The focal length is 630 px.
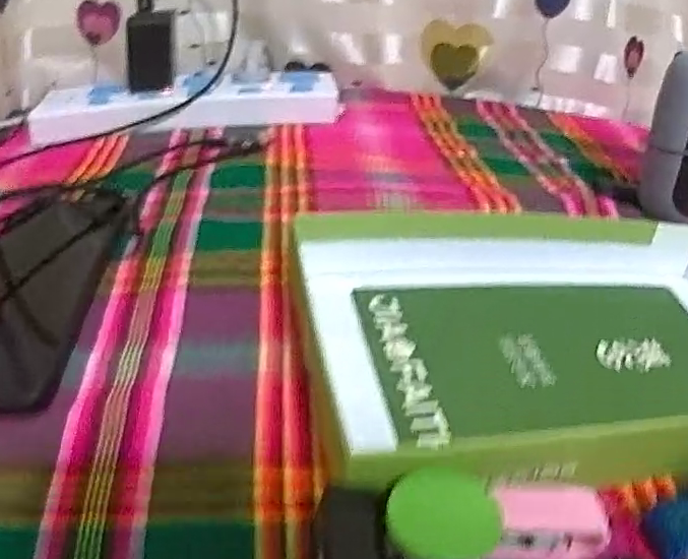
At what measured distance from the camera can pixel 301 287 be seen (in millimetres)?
257

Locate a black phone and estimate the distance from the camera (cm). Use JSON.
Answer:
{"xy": [22, 312], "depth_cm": 26.5}

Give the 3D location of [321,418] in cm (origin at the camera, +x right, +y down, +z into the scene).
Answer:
(-0.8, 4.8, 21.3)

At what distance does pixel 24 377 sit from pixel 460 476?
0.175 metres

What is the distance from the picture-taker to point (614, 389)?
0.251 meters

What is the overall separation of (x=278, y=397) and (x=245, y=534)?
0.206 ft

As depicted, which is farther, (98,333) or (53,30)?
(53,30)

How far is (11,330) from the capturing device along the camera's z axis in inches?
9.99

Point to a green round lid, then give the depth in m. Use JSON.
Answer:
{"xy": [441, 515], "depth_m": 0.161}

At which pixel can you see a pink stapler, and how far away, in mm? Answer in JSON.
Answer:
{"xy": [552, 519], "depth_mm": 171}

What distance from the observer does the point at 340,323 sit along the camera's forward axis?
0.276m

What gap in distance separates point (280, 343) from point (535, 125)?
1.300 ft

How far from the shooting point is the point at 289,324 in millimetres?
275

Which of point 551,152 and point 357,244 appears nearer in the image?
point 357,244

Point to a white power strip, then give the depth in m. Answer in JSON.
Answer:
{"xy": [266, 105], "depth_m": 0.485}

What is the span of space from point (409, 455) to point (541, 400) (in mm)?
91

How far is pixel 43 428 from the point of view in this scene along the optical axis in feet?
0.714

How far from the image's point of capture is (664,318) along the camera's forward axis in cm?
30.2

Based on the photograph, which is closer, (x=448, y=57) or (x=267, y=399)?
(x=267, y=399)

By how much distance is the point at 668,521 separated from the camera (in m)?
0.178

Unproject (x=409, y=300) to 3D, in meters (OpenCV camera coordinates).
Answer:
(0.030, 0.010, 0.293)
